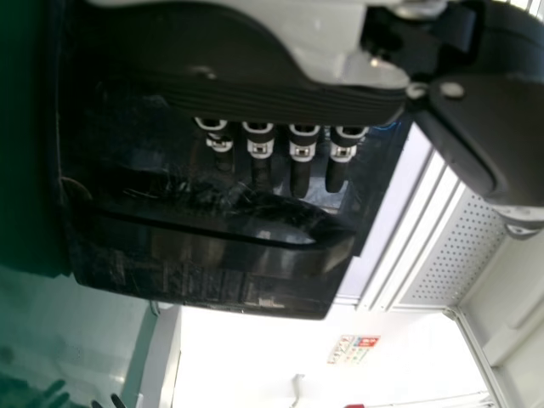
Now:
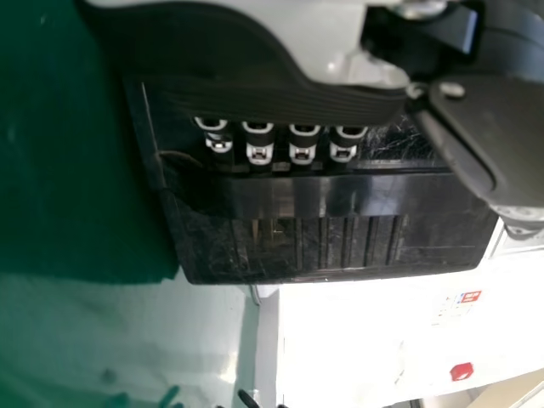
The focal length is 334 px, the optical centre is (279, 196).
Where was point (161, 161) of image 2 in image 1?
[62, 185]
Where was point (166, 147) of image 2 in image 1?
[67, 174]
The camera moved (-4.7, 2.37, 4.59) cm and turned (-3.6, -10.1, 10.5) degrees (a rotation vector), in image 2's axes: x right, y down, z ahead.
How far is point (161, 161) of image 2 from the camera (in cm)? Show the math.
Match in image 1: (62, 185)
Lens distortion: too large to triangulate
Depth: about 17.3 cm
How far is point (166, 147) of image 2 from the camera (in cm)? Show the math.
Match in image 1: (67, 174)
Lens distortion: too large to triangulate
Depth: about 16.9 cm
